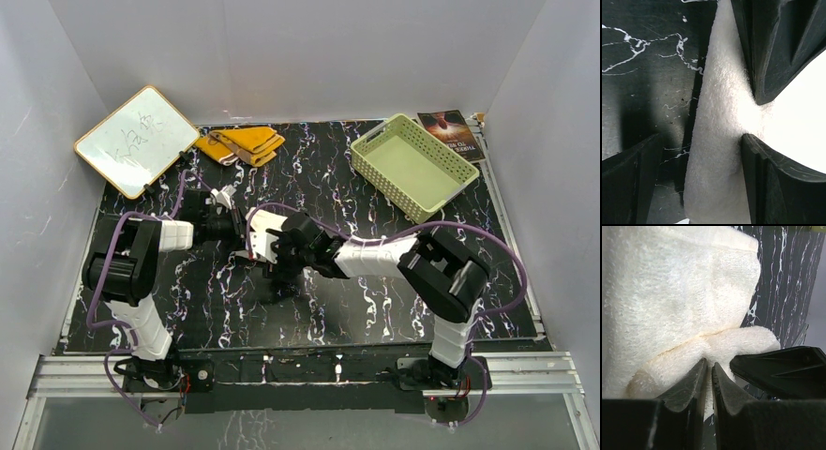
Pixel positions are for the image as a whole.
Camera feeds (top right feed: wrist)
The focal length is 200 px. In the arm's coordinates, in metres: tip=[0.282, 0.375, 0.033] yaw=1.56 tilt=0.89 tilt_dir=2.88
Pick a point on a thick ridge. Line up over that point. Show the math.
Thick ridge: at (719, 116)
Where the gripper would land: (701, 137)
Gap right in the picture ≈ 0.009 m
Gap up in the picture ≈ 0.015 m
Picture right, in the arm's axes = (cos(yaw), sin(yaw)) = (cos(1.56), sin(1.56)) = (0.011, 1.000)
Picture up, in the arm's axes = (-sin(yaw), cos(yaw)) = (-1.000, 0.011)
Move = gap right * picture right + gap up * picture up = 0.009 * (0.011, 1.000) + 0.015 * (-1.000, 0.011) = (-0.015, 0.009) m
New position = tip + move = (0.282, 0.375) + (-0.015, 0.009) = (0.267, 0.384) m
Distance to move = sqrt((-0.015)^2 + 0.009^2) = 0.017 m
Lined up to begin with (within 0.02 m)? 0.017 < 0.02, so yes
